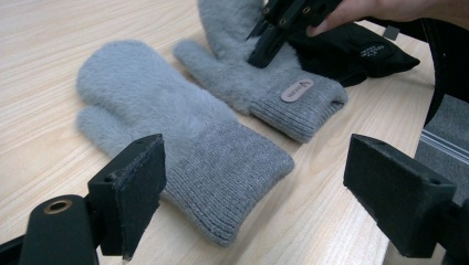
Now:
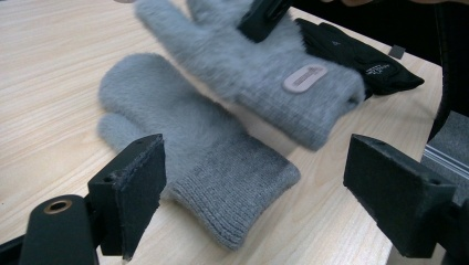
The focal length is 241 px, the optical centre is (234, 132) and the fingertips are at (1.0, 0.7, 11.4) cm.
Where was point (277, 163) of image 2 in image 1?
[269, 152]
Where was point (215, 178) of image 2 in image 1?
[202, 171]
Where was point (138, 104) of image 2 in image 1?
[118, 94]
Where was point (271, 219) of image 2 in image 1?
[265, 211]
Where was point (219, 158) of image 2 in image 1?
[207, 149]
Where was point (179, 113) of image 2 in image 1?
[162, 102]
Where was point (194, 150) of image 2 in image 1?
[179, 142]
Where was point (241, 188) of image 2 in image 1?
[231, 180]
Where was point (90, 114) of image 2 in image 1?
[68, 108]
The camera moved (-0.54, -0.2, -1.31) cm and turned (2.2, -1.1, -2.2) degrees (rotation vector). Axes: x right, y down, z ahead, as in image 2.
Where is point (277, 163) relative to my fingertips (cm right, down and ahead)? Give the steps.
Match in image 1: (269, 152)
Lens distortion: small
Without the rotation = (269, 152) rotated by (-2.2, 1.1, 2.2) degrees = (273, 163)
Shift in x = 273 - 277 = -4 px, too small to triangulate
Depth by eye: about 18.7 cm
Right of the camera = (x - centre x) * depth / focal length = (277 - 234) * 18.7 / 241 = 3.3 cm
Down from the camera = (y - centre y) * depth / focal length = (163 - 132) * 18.7 / 241 = 2.4 cm
From the fingertips = (right, down, depth) - fingertips = (3.3, 2.4, 18.7) - (1.0, 0.7, 11.4) = (2.3, 1.7, 7.3) cm
Would closing now pinch that exact spot? no
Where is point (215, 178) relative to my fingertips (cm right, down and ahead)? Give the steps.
Match in image 1: (202, 171)
Lens distortion: small
Without the rotation = (202, 171) rotated by (-2.2, 1.1, 2.2) degrees = (205, 179)
Shift in x = 205 - 215 = -10 px
Pixels from centre = 205 - 234 = -29 px
Depth = (focal length * move right - pixels from centre * move ahead) / shift = (241 * (-0.54) - (-29) * (-1.31)) / (-10) = (-130.14 - 37.99) / (-10) = -168.13 / (-10) = 16.8 cm
Right of the camera = (x - centre x) * depth / focal length = (215 - 234) * 16.8 / 241 = -1.3 cm
Down from the camera = (y - centre y) * depth / focal length = (178 - 132) * 16.8 / 241 = 3.2 cm
From the fingertips = (right, down, depth) - fingertips = (-1.3, 3.2, 16.8) - (1.0, 0.7, 11.4) = (-2.3, 2.5, 5.4) cm
Would closing now pinch that exact spot? no
